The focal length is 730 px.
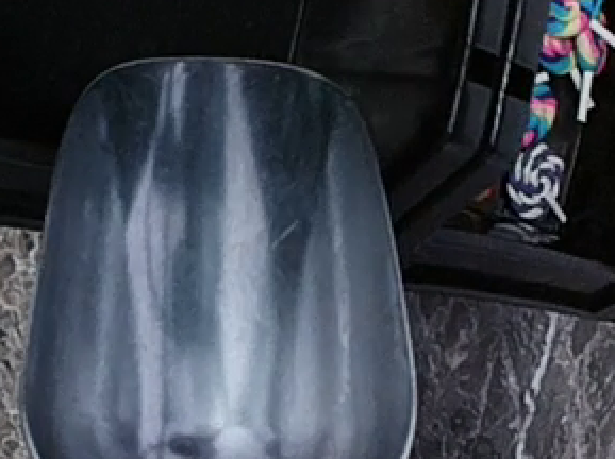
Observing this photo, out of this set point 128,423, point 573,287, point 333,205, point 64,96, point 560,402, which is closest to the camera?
point 128,423

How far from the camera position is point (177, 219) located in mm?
108

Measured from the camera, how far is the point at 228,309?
0.103 m

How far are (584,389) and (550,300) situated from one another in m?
0.087

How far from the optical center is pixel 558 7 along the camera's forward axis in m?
0.228

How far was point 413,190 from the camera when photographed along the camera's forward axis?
0.158 meters

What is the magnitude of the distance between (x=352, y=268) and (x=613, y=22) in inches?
7.69

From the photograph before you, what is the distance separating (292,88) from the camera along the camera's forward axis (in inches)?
4.75

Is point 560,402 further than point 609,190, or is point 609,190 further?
point 560,402

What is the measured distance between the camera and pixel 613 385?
12.08 inches

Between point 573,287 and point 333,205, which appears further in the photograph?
point 573,287

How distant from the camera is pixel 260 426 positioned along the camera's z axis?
0.098 meters

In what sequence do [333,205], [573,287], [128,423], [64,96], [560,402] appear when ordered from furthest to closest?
1. [560,402]
2. [573,287]
3. [64,96]
4. [333,205]
5. [128,423]

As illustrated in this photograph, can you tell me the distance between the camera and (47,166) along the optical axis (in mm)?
144

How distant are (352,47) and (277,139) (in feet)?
0.234

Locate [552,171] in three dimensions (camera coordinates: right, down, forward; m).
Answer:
(0.089, -0.021, 0.255)

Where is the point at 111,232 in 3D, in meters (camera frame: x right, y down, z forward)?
(-0.029, 0.000, 0.107)

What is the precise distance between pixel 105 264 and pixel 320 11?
113 mm

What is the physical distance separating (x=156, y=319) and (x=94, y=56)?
100mm

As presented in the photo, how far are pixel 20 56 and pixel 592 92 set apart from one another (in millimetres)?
200

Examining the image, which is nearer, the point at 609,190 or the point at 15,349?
the point at 15,349

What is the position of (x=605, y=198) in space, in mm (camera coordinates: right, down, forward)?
(109, -11, 251)

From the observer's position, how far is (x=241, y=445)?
96mm
